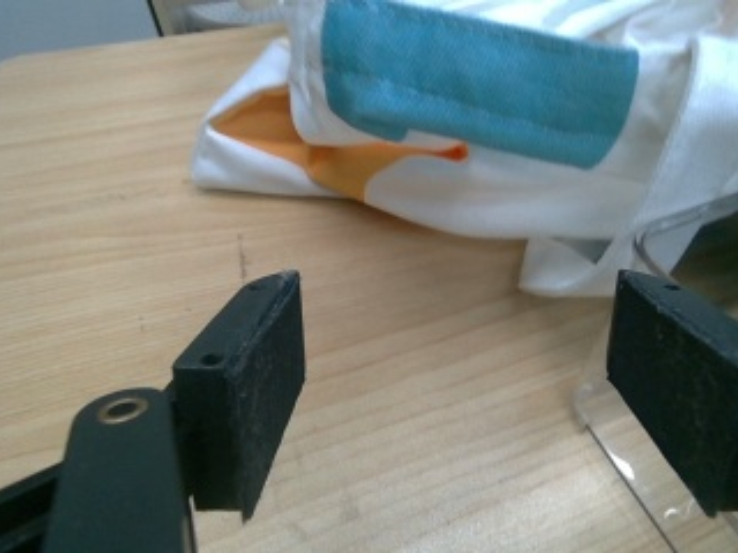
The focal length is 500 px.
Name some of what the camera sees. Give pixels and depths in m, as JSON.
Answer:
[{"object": "tote bag", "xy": [492, 114], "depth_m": 0.139}]

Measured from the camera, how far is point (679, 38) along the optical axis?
0.30 meters

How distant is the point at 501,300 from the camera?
0.21 metres

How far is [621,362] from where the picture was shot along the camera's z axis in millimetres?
92

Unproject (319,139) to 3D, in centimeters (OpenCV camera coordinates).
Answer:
(-1.9, -5.5, 20.1)

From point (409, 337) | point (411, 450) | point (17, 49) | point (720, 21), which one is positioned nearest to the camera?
point (411, 450)

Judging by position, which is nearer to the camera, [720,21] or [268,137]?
[268,137]

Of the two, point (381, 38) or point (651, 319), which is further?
point (381, 38)

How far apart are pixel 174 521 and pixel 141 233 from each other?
22.4 cm

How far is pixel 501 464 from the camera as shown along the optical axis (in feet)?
0.53

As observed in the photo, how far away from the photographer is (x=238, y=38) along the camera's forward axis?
40.9 cm

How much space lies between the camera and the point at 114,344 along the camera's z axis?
0.676 feet

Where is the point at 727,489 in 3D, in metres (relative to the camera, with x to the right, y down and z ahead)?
(0.051, 0.030, 0.067)

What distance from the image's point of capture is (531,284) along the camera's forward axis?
0.623 ft

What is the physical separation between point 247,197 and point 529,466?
188mm

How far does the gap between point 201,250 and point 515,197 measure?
0.485 ft

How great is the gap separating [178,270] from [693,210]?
0.662ft

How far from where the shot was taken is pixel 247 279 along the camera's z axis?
0.741 ft
